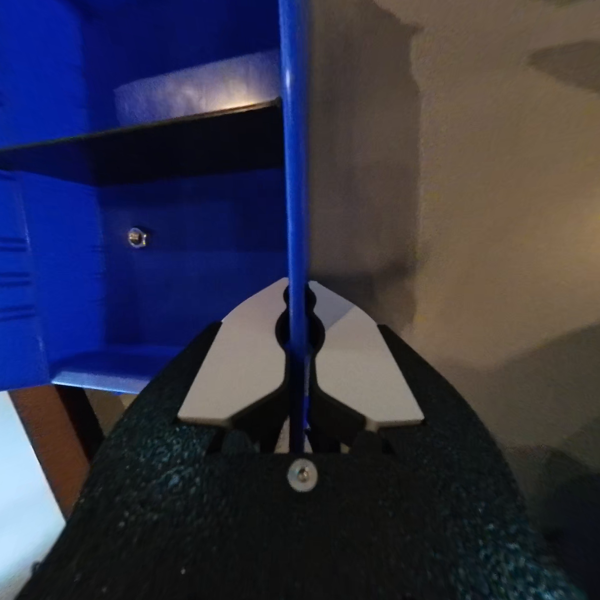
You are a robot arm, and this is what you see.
[INFO] the spot at x=60, y=403 depth (from camera): 0.250 metres.
[INFO] estimated depth of the spot at x=463, y=390: 0.165 metres.
[INFO] nearer to lens (the spot at x=23, y=467 / the spot at x=265, y=246): The spot at x=265, y=246.
[INFO] the spot at x=572, y=29/the spot at x=286, y=362 farther from lens: The spot at x=572, y=29.
